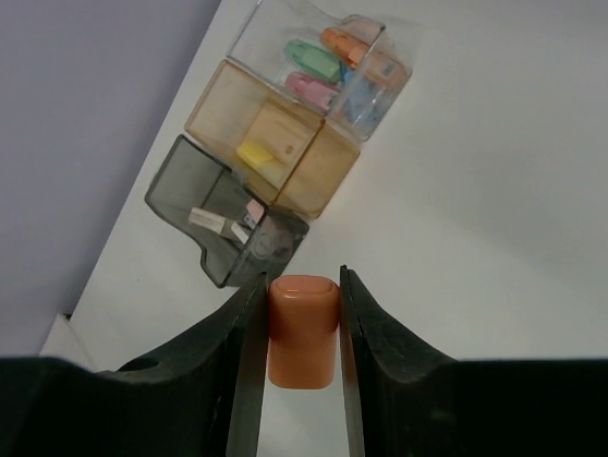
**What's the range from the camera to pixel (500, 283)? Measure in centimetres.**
28.4

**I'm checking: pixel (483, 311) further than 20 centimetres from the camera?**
Yes

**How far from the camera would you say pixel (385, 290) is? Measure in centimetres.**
33.4

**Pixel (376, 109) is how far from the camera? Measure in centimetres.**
35.9

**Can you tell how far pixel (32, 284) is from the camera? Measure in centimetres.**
59.4

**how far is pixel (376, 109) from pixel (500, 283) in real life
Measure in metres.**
0.171

